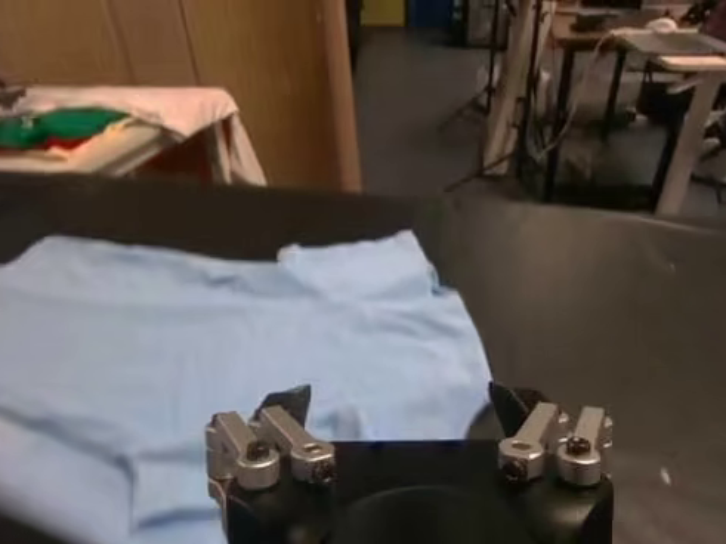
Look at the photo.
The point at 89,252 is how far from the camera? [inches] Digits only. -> 23.6
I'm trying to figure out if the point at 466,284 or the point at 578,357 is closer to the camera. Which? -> point at 578,357
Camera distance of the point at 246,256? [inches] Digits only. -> 22.9
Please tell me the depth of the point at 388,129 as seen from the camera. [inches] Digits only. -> 135.7
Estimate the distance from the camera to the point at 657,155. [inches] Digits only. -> 110.3
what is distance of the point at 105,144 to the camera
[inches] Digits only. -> 37.8
